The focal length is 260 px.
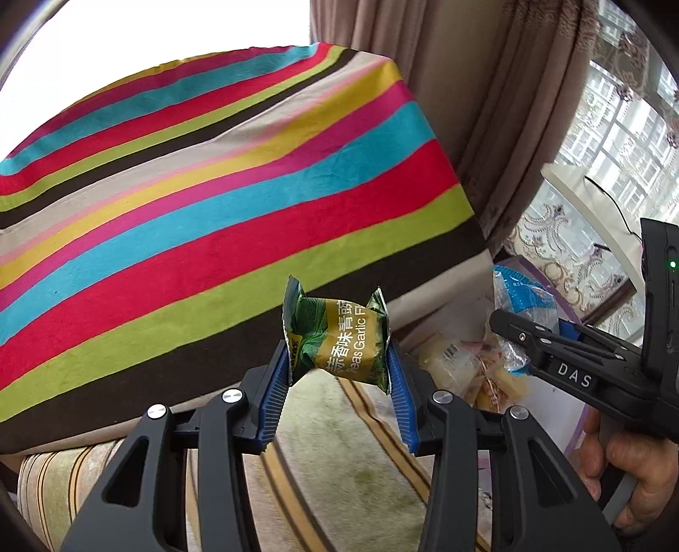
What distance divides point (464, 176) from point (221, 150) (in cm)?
82.1

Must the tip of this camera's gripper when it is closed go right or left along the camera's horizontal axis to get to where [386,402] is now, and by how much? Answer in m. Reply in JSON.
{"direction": "right", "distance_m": 0.033}

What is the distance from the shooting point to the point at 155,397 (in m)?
0.148

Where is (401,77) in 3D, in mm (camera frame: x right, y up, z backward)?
(90, 301, -291)

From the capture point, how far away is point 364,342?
110 millimetres

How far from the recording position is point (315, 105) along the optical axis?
0.329 metres

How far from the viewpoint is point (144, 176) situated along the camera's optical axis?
298mm

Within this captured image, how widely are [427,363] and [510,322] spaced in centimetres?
13.0

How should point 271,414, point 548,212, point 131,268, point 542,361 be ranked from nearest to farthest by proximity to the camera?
point 271,414 → point 542,361 → point 131,268 → point 548,212

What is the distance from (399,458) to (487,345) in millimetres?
295

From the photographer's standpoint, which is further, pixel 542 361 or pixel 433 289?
pixel 433 289

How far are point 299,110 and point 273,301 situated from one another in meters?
0.308

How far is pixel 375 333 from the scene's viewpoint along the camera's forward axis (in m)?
0.112

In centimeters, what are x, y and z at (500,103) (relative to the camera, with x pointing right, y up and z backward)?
(50.1, 55.9, -55.8)

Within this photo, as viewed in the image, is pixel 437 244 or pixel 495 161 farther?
pixel 495 161

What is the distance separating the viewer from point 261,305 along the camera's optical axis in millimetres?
210

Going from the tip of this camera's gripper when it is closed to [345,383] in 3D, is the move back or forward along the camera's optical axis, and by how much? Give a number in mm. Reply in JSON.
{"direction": "forward", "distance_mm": 46}

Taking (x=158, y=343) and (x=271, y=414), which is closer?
(x=271, y=414)

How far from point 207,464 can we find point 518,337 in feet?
0.586

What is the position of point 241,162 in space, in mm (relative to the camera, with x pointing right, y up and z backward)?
(-144, 173, -331)

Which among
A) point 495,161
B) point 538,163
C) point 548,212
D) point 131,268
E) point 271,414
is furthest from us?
point 548,212

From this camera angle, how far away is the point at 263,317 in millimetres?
204

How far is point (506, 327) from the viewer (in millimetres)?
155

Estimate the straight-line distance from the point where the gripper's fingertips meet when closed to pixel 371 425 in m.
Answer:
0.057

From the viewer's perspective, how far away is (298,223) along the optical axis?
0.271m

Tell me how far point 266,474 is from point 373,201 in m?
0.295

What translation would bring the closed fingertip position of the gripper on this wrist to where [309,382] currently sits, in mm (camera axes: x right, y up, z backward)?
(-22, -36, -43)
